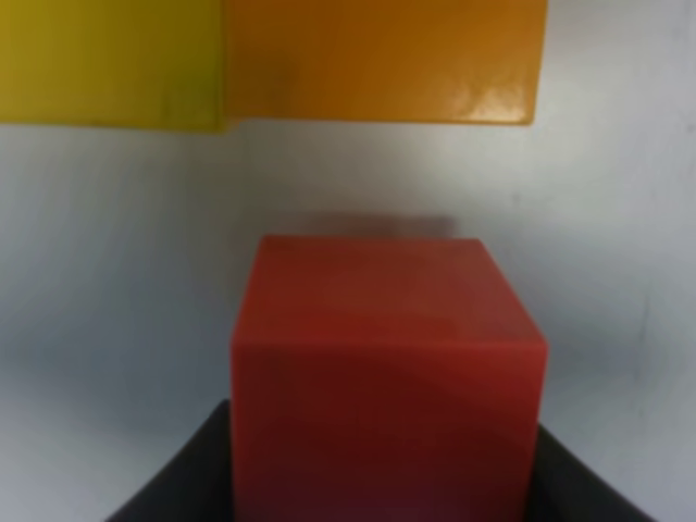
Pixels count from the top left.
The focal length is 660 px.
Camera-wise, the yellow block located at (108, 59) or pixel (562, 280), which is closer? yellow block located at (108, 59)
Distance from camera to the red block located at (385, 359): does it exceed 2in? yep
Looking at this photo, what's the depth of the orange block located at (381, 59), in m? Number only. 0.079
